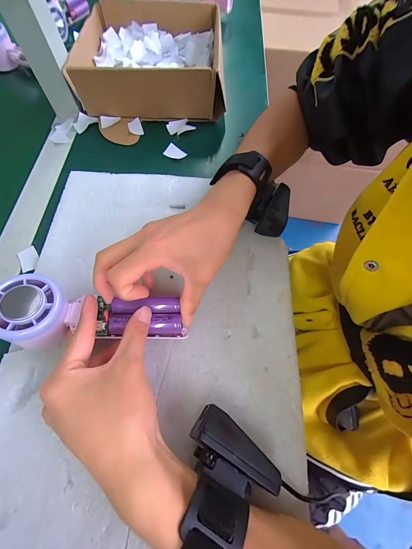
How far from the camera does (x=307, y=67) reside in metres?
0.280

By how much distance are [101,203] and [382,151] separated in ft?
1.111

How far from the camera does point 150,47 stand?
1.380ft

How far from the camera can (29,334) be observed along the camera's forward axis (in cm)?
20.0

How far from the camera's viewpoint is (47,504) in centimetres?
20.0

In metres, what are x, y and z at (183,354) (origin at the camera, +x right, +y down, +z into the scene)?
(-0.022, 0.078, 0.249)

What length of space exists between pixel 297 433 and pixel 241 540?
0.104m

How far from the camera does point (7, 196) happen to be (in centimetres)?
62.5

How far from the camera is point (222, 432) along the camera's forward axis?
19.5 centimetres

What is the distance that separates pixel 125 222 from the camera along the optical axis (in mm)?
304

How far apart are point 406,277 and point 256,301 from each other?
0.129 m

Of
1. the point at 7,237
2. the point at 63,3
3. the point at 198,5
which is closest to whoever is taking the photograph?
the point at 7,237

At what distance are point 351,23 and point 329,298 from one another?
31.4 centimetres

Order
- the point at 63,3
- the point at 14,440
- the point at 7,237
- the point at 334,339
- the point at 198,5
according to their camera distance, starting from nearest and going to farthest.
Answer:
the point at 14,440 < the point at 7,237 < the point at 334,339 < the point at 198,5 < the point at 63,3

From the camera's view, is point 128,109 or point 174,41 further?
point 174,41

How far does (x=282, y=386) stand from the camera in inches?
9.31

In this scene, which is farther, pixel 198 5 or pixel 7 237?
pixel 198 5

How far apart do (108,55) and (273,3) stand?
62.7 centimetres

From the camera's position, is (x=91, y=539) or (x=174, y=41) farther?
(x=174, y=41)

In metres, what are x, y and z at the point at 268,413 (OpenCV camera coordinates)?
(0.056, 0.124, 0.229)

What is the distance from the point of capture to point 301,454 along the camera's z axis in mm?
222

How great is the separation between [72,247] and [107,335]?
119mm

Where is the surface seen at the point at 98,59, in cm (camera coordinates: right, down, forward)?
(-17.4, -34.7, 39.1)
